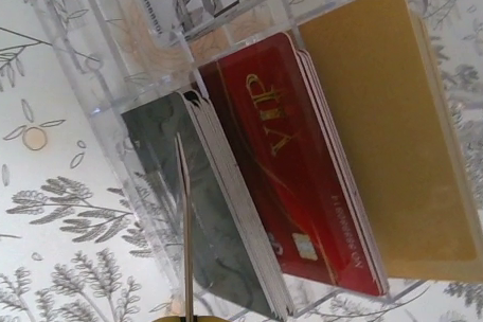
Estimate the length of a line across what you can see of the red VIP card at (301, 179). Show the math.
Actual size ≈ 8.9 cm
Opposite edges: (247, 47), (346, 287)
Apparent size = √((346 - 247)² + (287 - 47)²) = 260 px
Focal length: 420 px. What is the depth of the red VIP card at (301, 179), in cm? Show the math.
Distance = focal length · actual size / apparent size = 420 · 8.9 / 260 = 14.4 cm
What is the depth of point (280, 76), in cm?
12.5
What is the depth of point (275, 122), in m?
0.13
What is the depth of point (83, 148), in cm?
17.5
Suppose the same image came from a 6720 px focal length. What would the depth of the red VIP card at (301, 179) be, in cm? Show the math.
Distance = focal length · actual size / apparent size = 6720 · 8.9 / 260 = 230.0 cm
